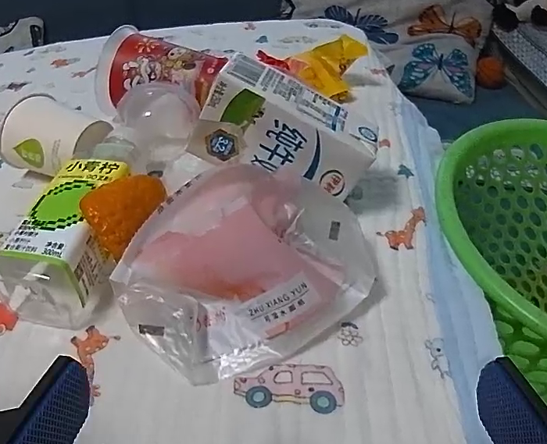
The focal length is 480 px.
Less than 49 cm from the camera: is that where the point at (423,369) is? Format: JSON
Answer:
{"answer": true}
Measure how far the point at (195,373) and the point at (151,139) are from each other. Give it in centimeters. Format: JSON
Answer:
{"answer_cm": 19.8}
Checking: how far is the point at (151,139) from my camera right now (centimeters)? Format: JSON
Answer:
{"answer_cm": 36.3}
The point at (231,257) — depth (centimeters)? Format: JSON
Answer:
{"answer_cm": 23.6}
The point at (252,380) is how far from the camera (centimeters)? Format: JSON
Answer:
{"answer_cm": 23.3}
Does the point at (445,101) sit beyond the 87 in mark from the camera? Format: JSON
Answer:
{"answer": false}
